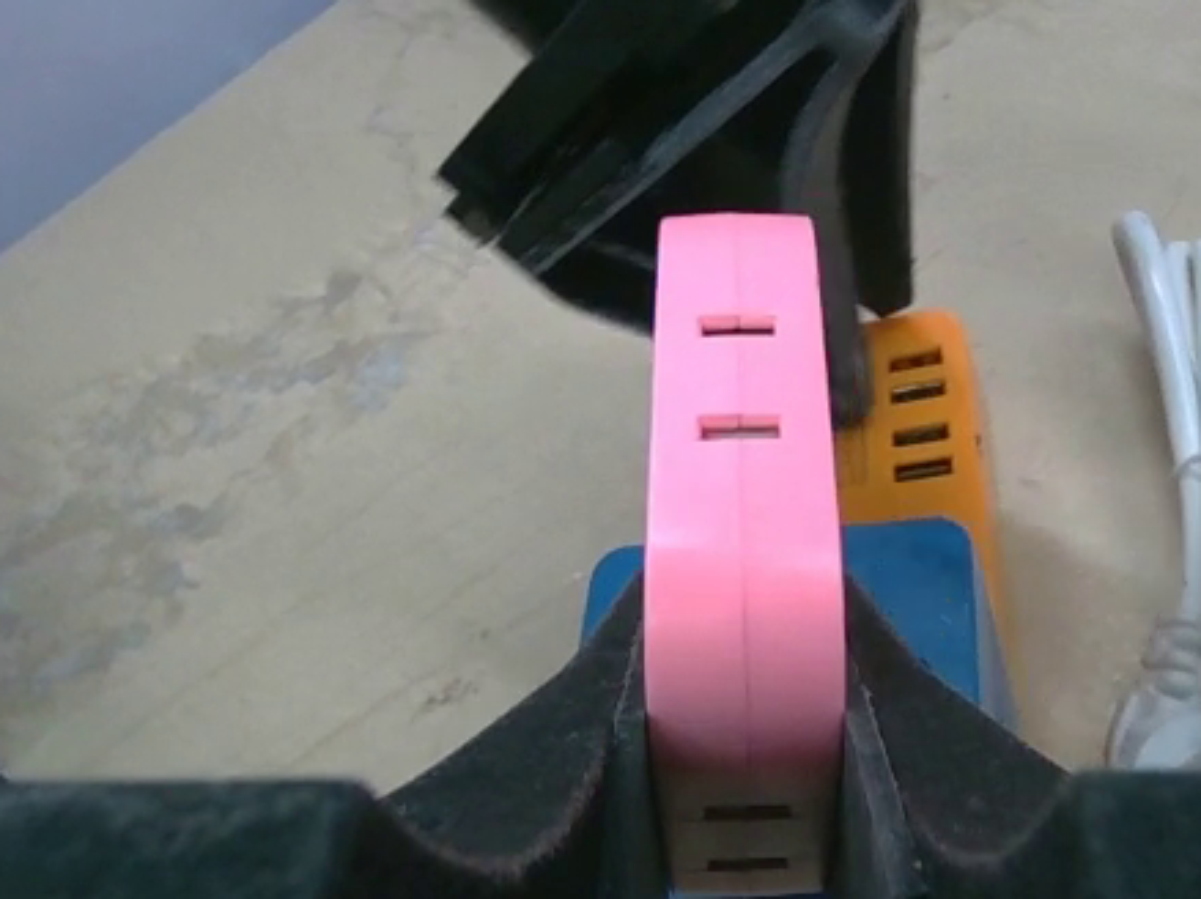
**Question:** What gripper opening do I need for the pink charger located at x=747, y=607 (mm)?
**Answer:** 16 millimeters

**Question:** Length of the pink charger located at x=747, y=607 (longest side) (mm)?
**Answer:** 67 millimeters

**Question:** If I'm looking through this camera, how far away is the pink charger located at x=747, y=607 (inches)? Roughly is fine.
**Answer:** 4 inches

